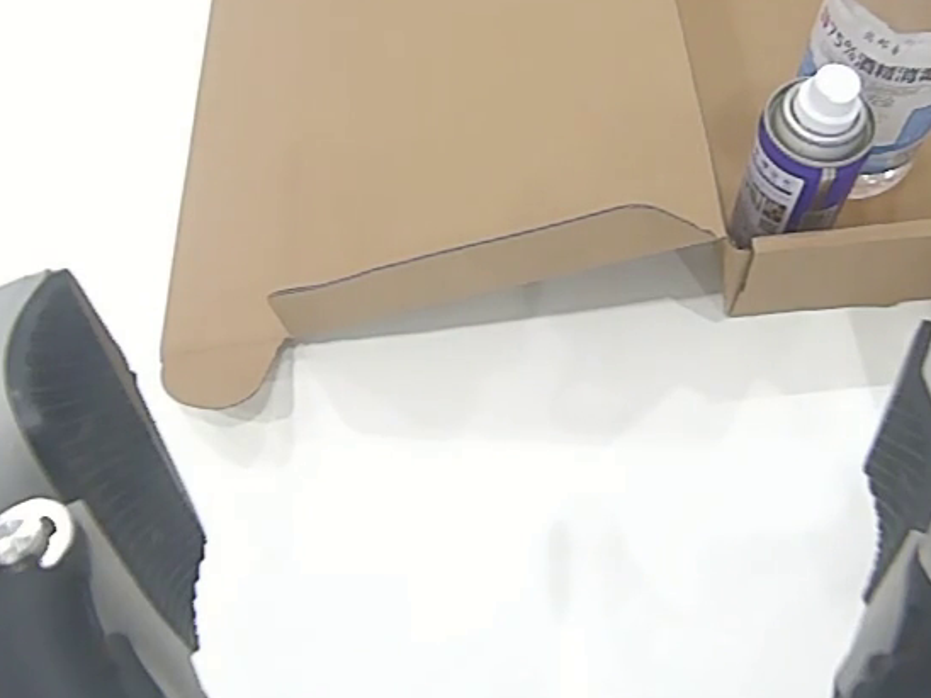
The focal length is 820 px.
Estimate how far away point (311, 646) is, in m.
0.335
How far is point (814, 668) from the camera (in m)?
0.315
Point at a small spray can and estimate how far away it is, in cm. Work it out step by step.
Location: (818, 126)
Opposite edges: (756, 144), (857, 175)
Size in the image = sqrt((857 - 756)^2 + (175 - 144)^2) = 106 px
True size ≈ 4.0 cm
Depth = focal length * true size / size in the image = 820 * 4.0 / 106 = 30.9 cm
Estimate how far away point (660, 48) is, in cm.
37.8
